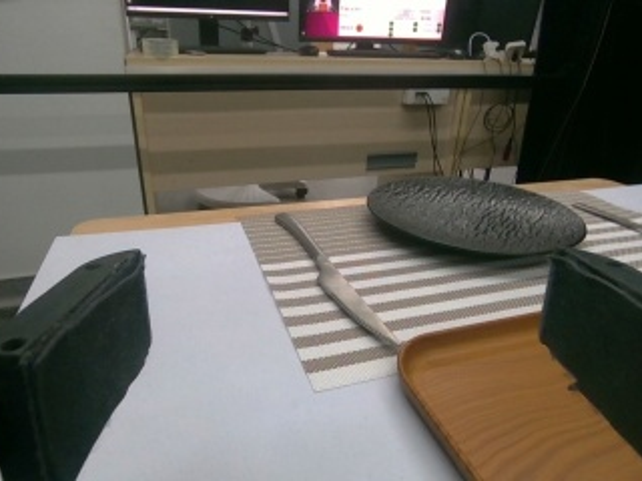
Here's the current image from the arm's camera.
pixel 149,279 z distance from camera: 333 millimetres
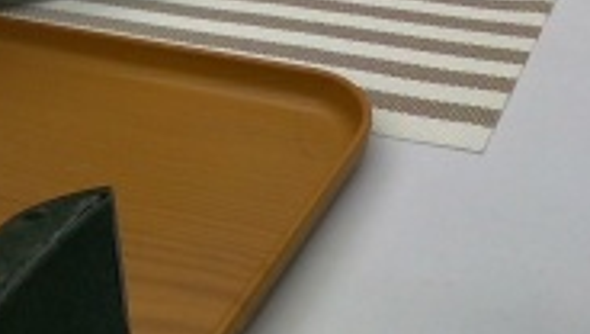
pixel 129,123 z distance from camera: 256 millimetres
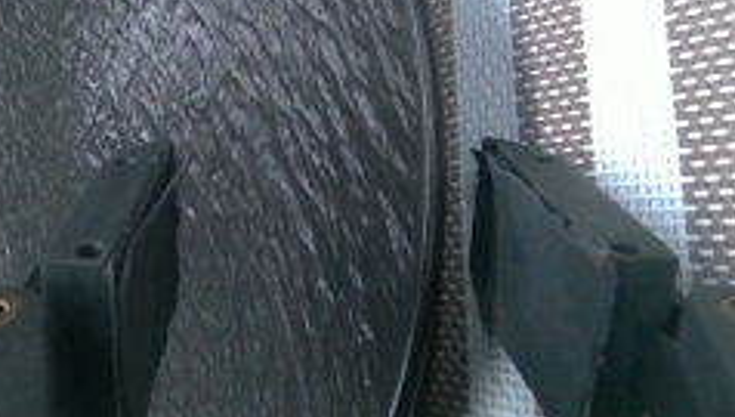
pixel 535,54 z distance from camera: 108 millimetres
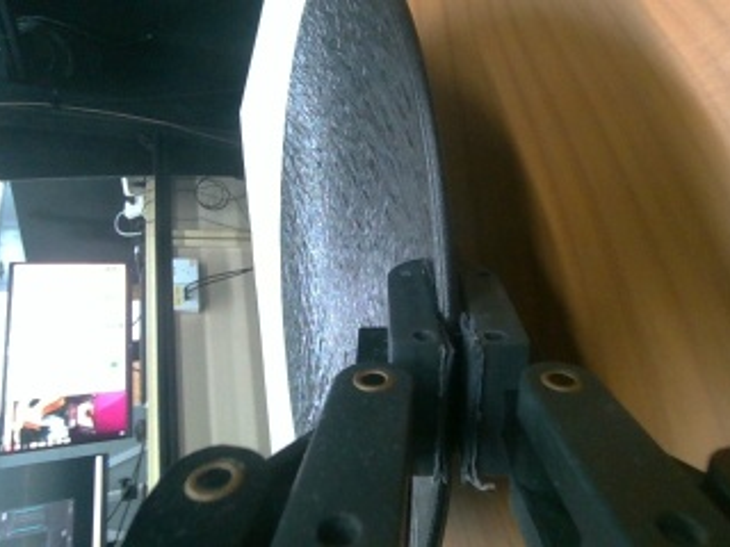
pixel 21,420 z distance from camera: 1536 millimetres
